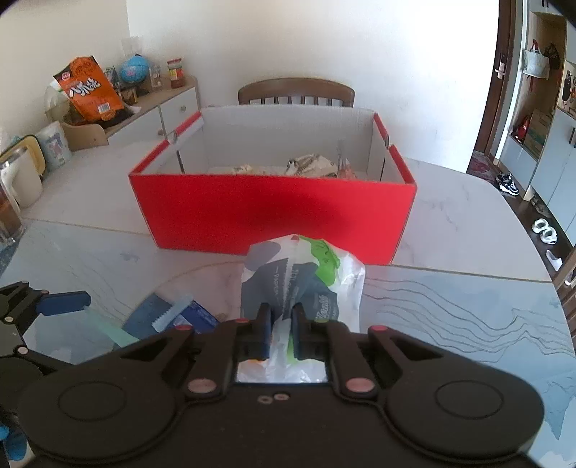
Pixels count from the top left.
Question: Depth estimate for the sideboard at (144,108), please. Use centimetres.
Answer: 74.8

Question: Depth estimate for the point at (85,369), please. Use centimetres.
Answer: 5.2

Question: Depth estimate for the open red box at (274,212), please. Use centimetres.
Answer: 24.2

